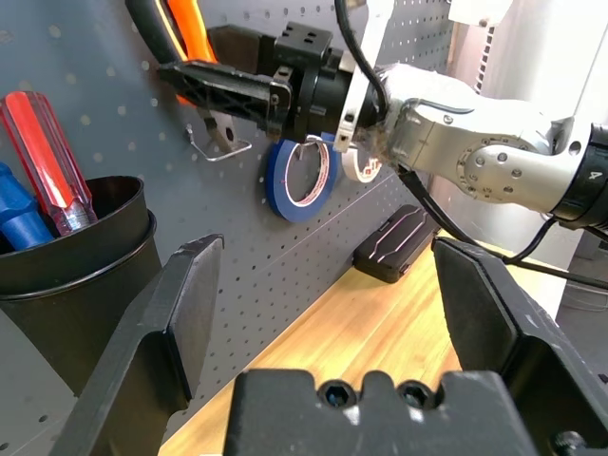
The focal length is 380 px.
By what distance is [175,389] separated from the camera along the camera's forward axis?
8.8 centimetres

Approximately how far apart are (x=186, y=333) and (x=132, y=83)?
0.710 feet

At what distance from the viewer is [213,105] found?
24.1cm

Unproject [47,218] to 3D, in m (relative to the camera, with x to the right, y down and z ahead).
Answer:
(-0.134, -0.004, 0.196)

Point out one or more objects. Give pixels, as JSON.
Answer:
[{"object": "wire hook", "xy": [220, 154]}]

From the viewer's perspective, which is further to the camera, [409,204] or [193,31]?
[409,204]

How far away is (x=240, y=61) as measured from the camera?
27.2cm

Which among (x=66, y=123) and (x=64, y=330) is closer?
(x=64, y=330)

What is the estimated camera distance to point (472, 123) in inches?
8.44

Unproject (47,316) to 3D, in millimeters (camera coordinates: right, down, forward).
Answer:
(-109, 39, 159)

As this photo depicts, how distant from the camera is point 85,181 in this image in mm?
203

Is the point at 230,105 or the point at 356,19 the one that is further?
the point at 356,19

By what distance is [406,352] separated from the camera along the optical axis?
472 millimetres

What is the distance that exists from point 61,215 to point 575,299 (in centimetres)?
165.0

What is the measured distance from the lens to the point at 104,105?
23.8 centimetres

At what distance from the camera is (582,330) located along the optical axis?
4.049 feet

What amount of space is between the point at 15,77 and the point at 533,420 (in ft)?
0.864

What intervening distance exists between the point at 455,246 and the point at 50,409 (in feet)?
1.026
